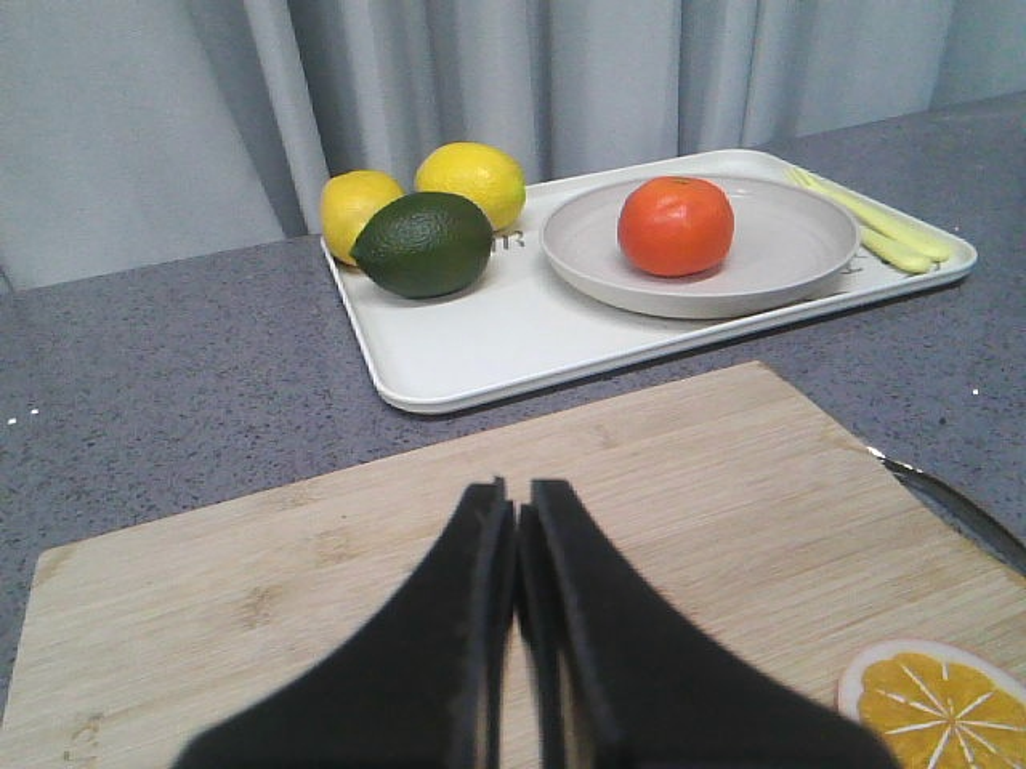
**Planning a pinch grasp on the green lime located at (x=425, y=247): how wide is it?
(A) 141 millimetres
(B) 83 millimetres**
(B) 83 millimetres

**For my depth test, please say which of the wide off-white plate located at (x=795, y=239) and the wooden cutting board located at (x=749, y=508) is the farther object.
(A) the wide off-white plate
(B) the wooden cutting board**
(A) the wide off-white plate

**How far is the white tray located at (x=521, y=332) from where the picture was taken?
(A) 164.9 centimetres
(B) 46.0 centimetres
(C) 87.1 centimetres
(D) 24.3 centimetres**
(B) 46.0 centimetres

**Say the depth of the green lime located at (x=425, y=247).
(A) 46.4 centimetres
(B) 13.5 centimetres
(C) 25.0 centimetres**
(A) 46.4 centimetres

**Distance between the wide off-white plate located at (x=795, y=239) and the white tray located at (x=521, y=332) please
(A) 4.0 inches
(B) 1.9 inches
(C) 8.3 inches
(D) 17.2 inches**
(C) 8.3 inches

